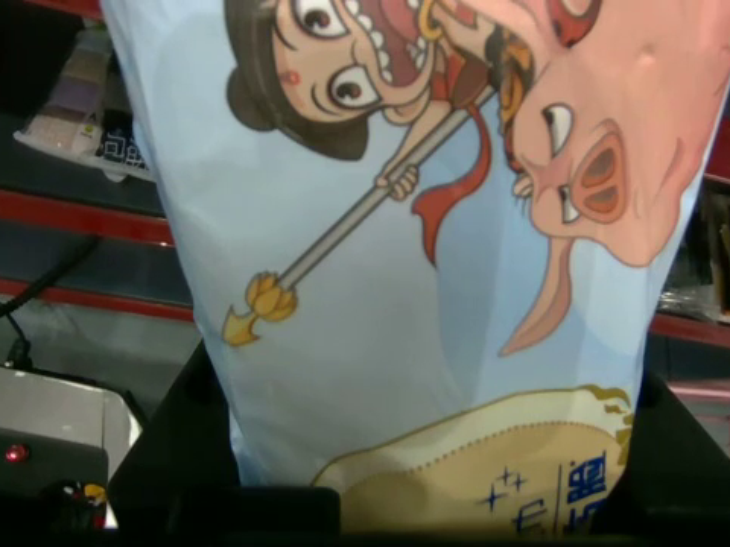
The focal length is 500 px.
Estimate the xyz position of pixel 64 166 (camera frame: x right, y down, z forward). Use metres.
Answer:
(-0.367, -0.131, 0.601)

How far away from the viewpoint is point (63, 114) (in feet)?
1.93

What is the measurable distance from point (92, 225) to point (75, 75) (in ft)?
0.61

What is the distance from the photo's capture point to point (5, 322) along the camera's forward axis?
0.97m

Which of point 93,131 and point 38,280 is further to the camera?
point 38,280

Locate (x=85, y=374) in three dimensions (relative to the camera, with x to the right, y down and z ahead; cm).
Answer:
(-56.0, 20.3, 98.7)

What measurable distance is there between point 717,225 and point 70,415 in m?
1.11

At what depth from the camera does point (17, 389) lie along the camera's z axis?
2.697ft

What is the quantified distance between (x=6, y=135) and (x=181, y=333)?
1.720 ft

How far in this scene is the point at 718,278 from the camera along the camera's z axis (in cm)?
77.8

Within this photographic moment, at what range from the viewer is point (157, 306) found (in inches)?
38.24

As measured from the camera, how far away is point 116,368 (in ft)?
3.28

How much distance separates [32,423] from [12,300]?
0.25 m

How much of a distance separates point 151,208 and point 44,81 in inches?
8.23

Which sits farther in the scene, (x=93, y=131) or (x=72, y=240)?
(x=72, y=240)

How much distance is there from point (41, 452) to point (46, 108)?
562 millimetres

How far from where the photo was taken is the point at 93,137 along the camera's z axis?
57.6 cm

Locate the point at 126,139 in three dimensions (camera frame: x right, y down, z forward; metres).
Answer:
(-0.276, -0.156, 0.571)

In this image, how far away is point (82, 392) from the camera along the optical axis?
0.84 m

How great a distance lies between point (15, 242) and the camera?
0.93 metres
